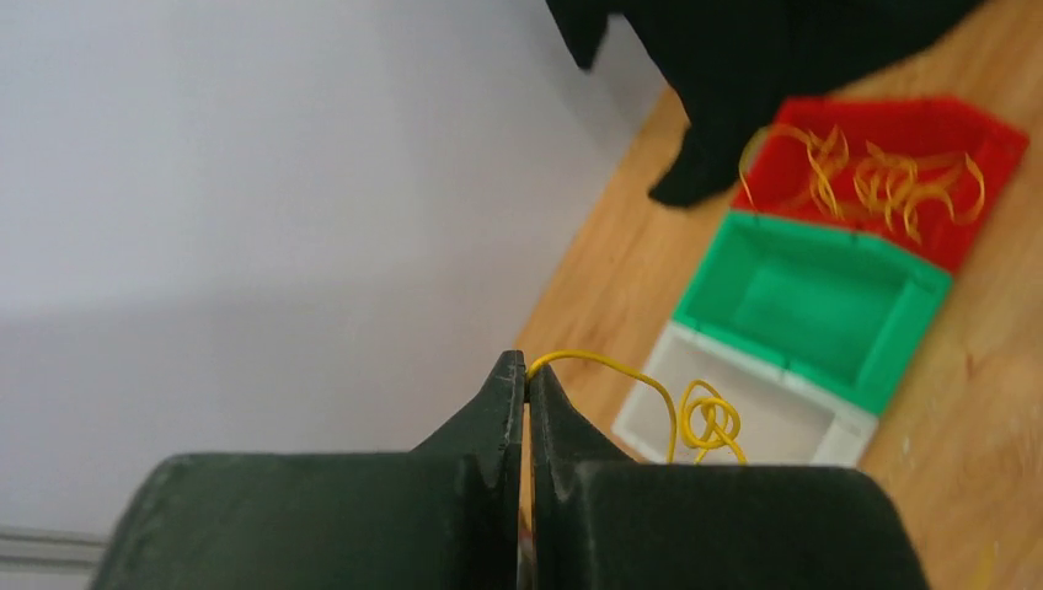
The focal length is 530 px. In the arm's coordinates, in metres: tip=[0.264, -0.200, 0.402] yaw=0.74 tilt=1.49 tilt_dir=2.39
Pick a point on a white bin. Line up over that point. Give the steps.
White bin: pixel (750, 364)
Where the gripper would land: (931, 542)
Error right in the image ≈ -0.062 m
Error up in the image ≈ 0.132 m
Image right, in the arm's axes = (cos(yaw), sin(yaw)) = (cos(0.74), sin(0.74)) = (0.738, 0.674)
Image up, in the arm's axes = (-sin(yaw), cos(yaw)) = (-0.674, 0.738)
Move = error right × image right + error up × image up = -0.062 × (0.738, 0.674) + 0.132 × (-0.674, 0.738) = (-0.135, 0.056) m
New position = tip + move = (0.264, -0.200) + (-0.135, 0.056) = (0.129, -0.144) m
Length of the move = √((-0.135)² + 0.056²) = 0.146 m
Lined up before the move (within 0.02 m)? 0.146 ≥ 0.02, so no
